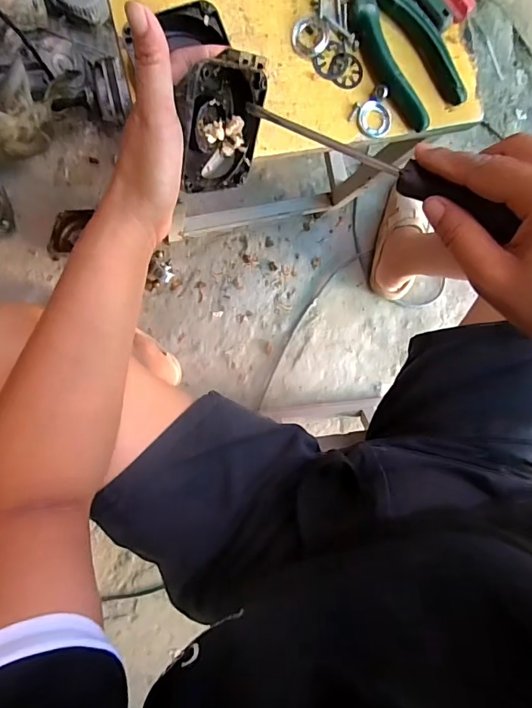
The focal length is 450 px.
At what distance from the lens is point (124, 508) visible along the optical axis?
1.235ft

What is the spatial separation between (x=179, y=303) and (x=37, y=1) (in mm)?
526

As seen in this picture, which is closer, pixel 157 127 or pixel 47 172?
pixel 157 127

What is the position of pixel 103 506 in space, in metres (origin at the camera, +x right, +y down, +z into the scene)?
(-0.133, 0.125, 0.369)

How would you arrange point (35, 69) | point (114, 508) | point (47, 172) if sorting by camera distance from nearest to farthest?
point (114, 508), point (35, 69), point (47, 172)

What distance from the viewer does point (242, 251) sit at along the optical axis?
0.83m

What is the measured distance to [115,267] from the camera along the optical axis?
0.954 feet

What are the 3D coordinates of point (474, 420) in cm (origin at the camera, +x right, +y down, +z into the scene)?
(20.7, 6.5, 44.8)

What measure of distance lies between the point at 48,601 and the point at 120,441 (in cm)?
12.8

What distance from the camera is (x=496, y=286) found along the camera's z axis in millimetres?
243

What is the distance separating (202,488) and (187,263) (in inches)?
20.42

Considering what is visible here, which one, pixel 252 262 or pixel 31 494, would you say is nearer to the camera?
pixel 31 494

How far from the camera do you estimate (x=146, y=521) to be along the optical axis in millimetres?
386

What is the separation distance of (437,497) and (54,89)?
30.24 inches

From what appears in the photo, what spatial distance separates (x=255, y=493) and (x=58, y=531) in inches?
6.96

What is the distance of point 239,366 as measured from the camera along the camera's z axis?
0.83 metres

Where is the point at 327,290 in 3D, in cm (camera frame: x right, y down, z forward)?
(11.8, -12.1, 86.8)

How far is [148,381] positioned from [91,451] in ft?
0.38

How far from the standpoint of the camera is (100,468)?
32.6 cm

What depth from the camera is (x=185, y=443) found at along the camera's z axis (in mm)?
393

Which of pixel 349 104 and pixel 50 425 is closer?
pixel 50 425

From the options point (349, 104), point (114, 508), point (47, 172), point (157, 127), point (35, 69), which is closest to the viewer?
point (157, 127)

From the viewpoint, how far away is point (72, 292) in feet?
0.93
